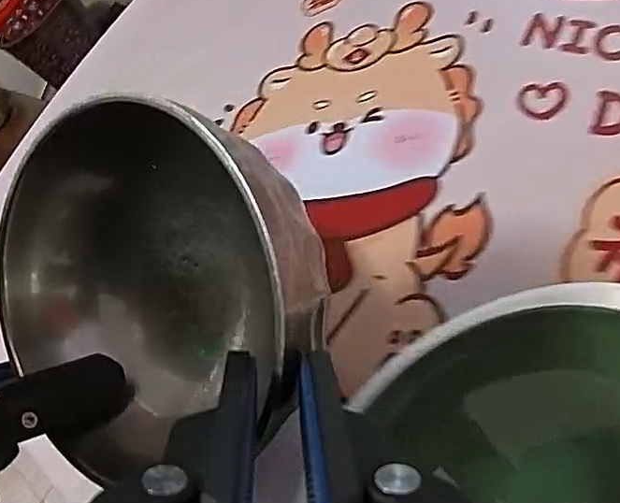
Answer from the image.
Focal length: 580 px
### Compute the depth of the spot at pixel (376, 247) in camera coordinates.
Roughly 30.5 cm

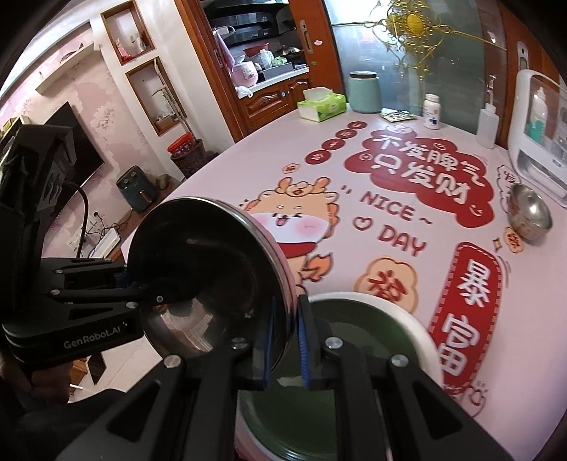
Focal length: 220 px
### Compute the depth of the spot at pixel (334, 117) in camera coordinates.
Roughly 58.5 cm

